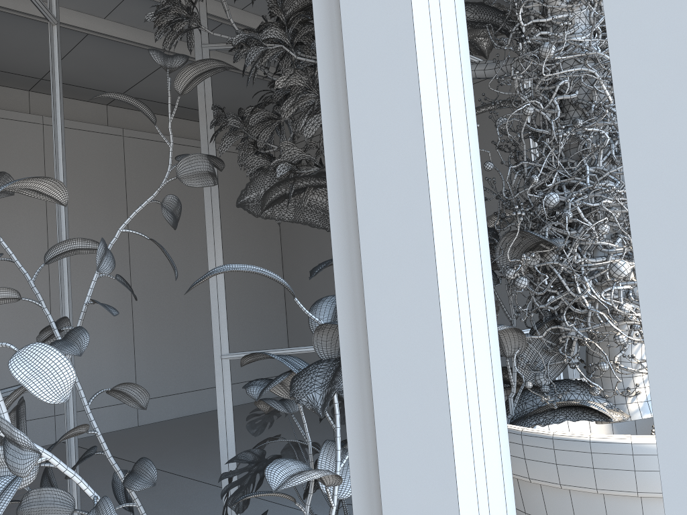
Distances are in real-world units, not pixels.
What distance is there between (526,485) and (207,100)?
1.68 metres

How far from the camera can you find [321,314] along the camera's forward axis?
3.23ft

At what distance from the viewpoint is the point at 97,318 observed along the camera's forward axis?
7340 millimetres

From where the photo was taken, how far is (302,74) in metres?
1.47

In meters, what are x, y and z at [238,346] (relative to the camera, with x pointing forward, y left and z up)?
(8.73, 1.54, -1.30)

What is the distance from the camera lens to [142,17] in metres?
5.93

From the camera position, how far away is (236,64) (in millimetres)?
6990

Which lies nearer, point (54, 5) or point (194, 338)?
point (54, 5)

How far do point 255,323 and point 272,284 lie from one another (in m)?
0.68

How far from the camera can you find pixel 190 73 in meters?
1.28

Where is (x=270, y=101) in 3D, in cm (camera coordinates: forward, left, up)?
(199, 24, 52)

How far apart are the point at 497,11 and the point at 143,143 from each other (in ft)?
24.5

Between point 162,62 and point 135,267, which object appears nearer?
point 162,62

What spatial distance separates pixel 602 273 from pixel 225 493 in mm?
1180

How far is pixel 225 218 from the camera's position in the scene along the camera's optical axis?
8.82 m

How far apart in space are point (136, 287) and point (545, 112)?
7.37 meters

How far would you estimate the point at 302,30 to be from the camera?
1.56 meters

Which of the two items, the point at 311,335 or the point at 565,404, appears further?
the point at 311,335

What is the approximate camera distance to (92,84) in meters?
7.47

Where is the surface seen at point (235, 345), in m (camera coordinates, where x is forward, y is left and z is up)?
(8.69, 1.58, -1.29)

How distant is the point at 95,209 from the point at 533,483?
294 inches

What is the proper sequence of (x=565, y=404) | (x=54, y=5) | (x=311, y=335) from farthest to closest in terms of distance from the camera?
(x=311, y=335)
(x=54, y=5)
(x=565, y=404)

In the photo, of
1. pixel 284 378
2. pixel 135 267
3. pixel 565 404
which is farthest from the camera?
pixel 135 267
